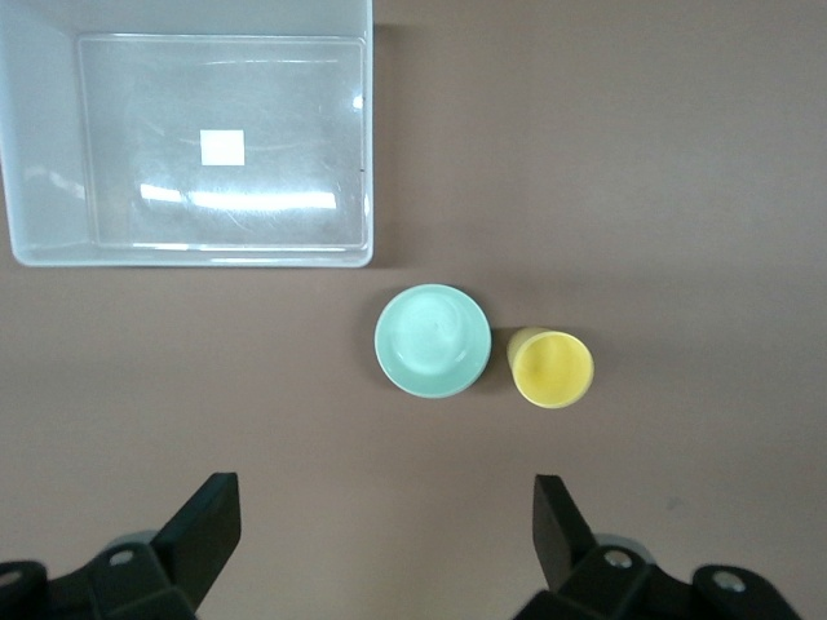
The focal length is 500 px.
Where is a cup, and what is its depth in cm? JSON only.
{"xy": [553, 366], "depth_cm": 52.1}
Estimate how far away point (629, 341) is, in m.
0.561
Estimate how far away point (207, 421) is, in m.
0.562
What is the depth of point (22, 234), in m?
0.444
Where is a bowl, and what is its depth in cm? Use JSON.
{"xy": [432, 341], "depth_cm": 55.2}
